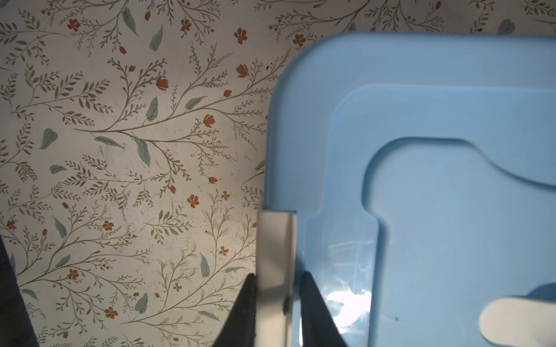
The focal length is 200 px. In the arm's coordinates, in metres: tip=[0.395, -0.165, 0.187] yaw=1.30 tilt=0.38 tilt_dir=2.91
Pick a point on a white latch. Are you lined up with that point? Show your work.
White latch: pixel (275, 240)
Spot straight below the gripper: (276, 286)
Offset right in the picture ≈ 0.000 m
Offset up in the picture ≈ 0.023 m
Picture right, in the arm's axes = (cos(yaw), sin(yaw)) = (cos(1.30), sin(1.30)) = (0.267, 0.964)
Picture up, in the arm's axes = (-sin(yaw), cos(yaw)) = (-0.964, 0.267)
Move = offset right * picture right + offset up * picture up = 0.000 * (0.267, 0.964) + 0.023 * (-0.964, 0.267) = (-0.022, 0.006) m
Goal = tip + move = (0.395, -0.165) + (-0.022, 0.006) = (0.373, -0.159) m
Distance to move = sqrt((-0.022)^2 + 0.006^2) = 0.023 m
Lined up (within 0.02 m)? 0.023 >= 0.02, so no
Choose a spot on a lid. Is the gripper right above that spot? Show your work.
Lid: pixel (436, 180)
Spot straight below the gripper: (276, 286)
Offset right in the picture ≈ 0.076 m
Offset up in the picture ≈ 0.048 m
Picture right, in the arm's axes = (cos(yaw), sin(yaw)) = (cos(1.30), sin(1.30)) = (0.267, 0.964)
Picture up, in the arm's axes = (-sin(yaw), cos(yaw)) = (-0.964, 0.267)
Move = offset right * picture right + offset up * picture up = 0.076 * (0.267, 0.964) + 0.048 * (-0.964, 0.267) = (-0.026, 0.086) m
Goal = tip + move = (0.395, -0.165) + (-0.026, 0.086) = (0.369, -0.079) m
Distance to move = sqrt((-0.026)^2 + 0.086^2) = 0.090 m
Lined up (within 0.02 m)? 0.090 >= 0.02, so no
